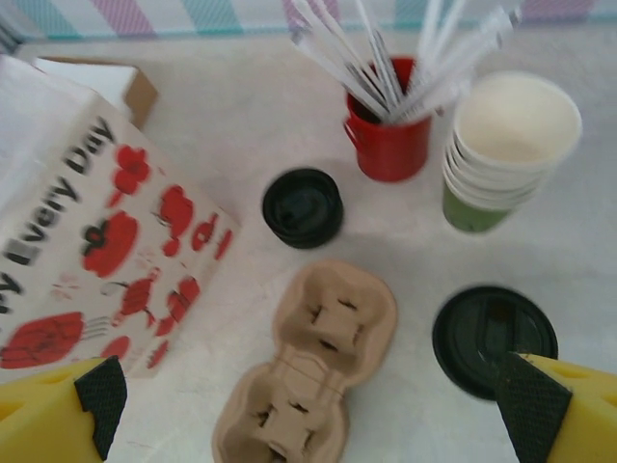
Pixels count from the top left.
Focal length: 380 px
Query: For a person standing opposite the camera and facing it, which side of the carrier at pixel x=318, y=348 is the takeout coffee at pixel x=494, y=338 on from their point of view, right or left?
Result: left
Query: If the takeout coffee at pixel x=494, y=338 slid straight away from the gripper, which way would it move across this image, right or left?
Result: right
